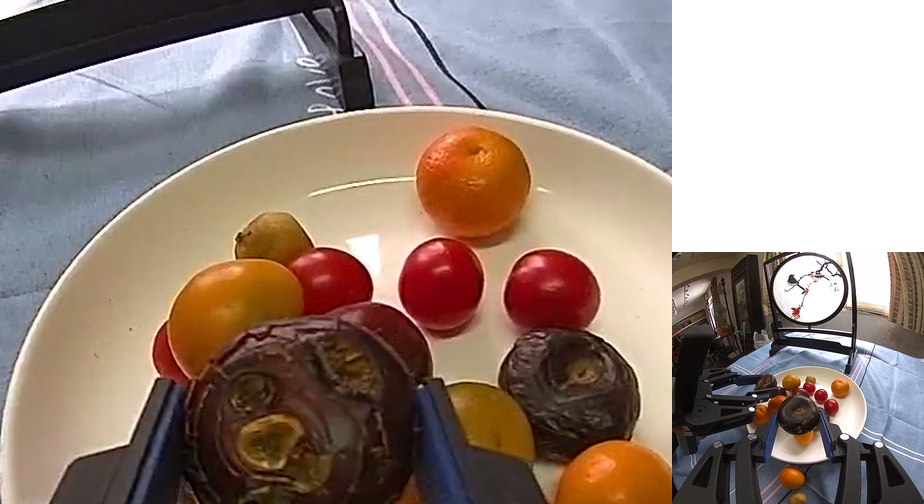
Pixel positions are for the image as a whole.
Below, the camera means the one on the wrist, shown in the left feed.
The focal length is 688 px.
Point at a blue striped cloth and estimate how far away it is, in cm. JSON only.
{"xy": [584, 22], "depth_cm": 39.7}
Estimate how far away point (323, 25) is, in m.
0.373
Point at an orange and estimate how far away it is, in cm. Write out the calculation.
Position in the image: (473, 182)
Edge pixels: (417, 159), (525, 206)
Apparent size = sqrt((525 - 417)^2 + (206 - 159)^2) = 118 px
Real size ≈ 4.4 cm
Distance from the camera = focal length * real size / apparent size = 688 * 4.4 / 118 = 25.7 cm
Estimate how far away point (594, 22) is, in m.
0.395
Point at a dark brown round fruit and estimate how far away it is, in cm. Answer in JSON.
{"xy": [303, 447], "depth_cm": 10.3}
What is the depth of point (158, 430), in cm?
10.1
